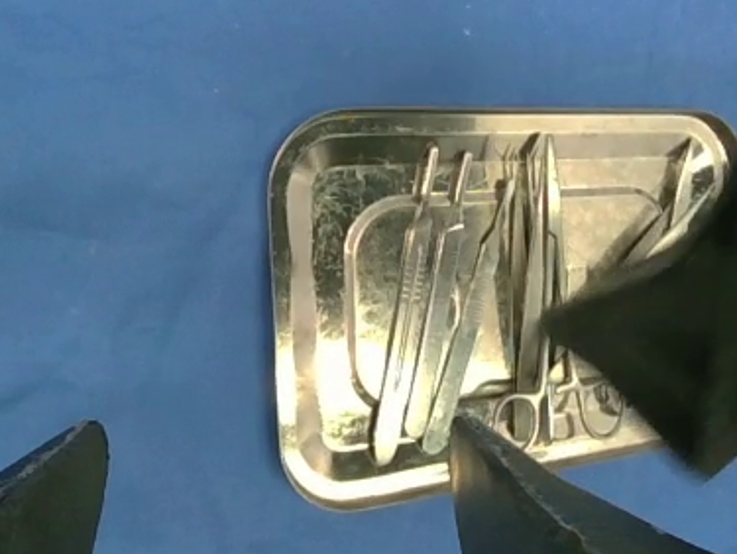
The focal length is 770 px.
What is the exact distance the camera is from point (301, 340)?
31.3cm

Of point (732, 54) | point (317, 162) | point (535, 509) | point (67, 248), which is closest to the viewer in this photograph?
point (535, 509)

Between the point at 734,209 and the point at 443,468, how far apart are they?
0.632 ft

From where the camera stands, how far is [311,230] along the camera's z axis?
12.24 inches

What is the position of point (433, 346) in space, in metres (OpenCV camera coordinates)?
(0.028, 0.031, 0.340)

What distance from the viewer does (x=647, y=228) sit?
0.39 meters

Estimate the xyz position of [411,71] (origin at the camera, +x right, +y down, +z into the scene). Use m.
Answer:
(0.017, -0.085, 0.321)

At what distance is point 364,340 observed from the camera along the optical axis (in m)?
0.33

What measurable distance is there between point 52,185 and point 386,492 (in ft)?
0.62

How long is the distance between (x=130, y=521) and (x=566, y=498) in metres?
0.24

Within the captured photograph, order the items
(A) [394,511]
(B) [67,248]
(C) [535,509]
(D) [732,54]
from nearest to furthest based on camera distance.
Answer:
1. (C) [535,509]
2. (B) [67,248]
3. (A) [394,511]
4. (D) [732,54]

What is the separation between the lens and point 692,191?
0.39 meters

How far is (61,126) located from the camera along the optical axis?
272 mm

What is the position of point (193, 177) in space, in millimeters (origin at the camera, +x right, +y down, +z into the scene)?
(-68, -38, 293)

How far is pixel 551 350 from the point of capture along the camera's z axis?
0.37 meters

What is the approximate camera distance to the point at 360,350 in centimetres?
32.6

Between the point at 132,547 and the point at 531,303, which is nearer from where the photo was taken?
the point at 132,547

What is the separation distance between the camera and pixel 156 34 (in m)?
0.28

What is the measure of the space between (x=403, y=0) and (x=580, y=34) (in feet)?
0.29

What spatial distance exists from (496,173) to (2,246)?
206 millimetres

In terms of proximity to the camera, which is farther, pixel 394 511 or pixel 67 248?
pixel 394 511

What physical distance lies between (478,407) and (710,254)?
0.543 ft

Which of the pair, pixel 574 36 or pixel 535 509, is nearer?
pixel 535 509
